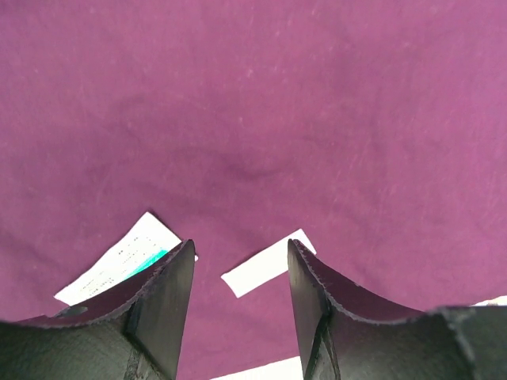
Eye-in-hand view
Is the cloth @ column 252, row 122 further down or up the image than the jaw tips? up
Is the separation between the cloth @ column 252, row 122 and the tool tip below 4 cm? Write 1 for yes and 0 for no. 0
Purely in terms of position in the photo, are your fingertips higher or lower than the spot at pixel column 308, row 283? higher
